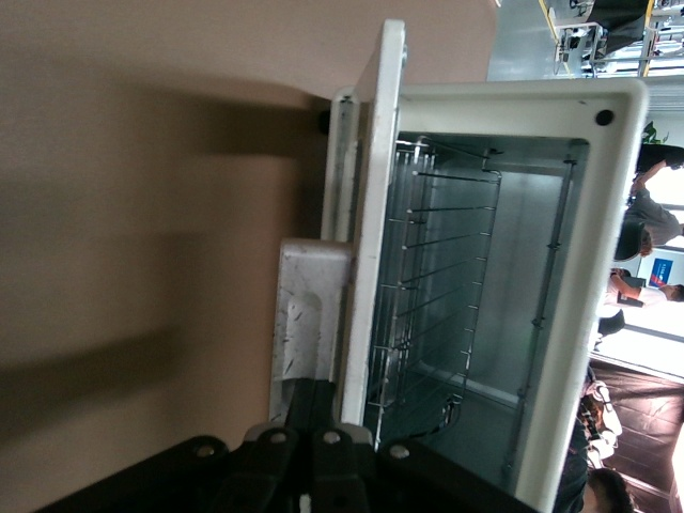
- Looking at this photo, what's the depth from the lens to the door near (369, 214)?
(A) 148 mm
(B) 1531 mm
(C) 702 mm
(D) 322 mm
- A
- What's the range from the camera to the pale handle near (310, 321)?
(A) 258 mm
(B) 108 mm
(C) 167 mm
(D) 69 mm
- C
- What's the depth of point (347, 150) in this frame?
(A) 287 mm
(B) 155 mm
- A
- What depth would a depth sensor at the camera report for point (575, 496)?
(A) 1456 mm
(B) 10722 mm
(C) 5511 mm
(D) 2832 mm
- A
